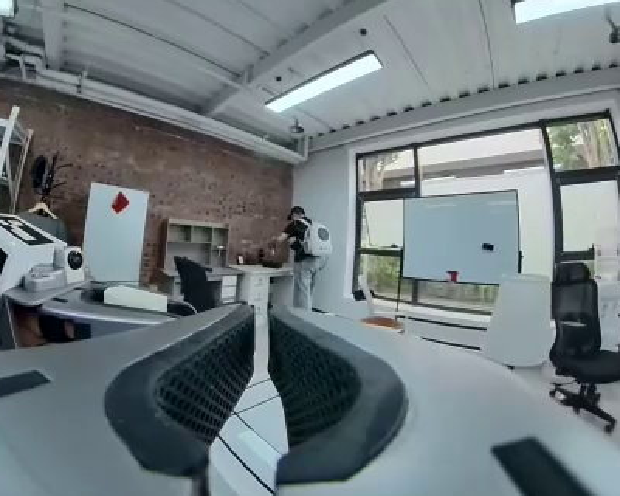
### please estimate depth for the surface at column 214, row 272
111.1 inches or so.

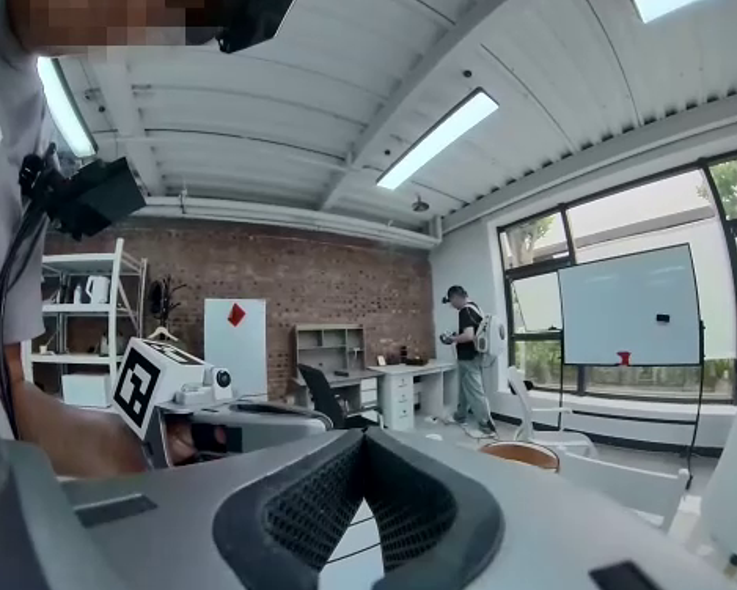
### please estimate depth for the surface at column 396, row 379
108.7 inches or so.

